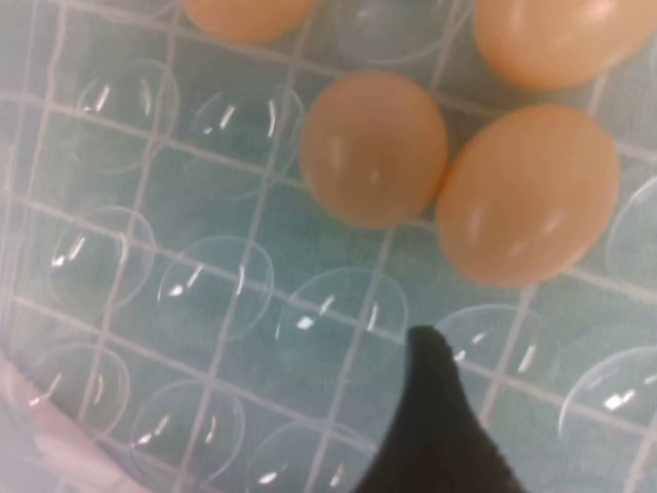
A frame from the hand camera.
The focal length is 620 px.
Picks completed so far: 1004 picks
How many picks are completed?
1004 picks

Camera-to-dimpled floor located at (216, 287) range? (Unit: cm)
I'd say 22.7cm.

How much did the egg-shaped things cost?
Can't tell from the photo.

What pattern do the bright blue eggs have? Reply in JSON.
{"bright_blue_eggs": false, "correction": "The egg-shaped objects are tan-orange and look plain."}

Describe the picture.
Several smooth, tan-orange egg-shaped objects rest on a clear, dimpled surface with a pale grid of lines, with a blurry dark shape at the bottom edge.

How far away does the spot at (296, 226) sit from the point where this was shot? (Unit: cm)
I'd say 21.6cm.

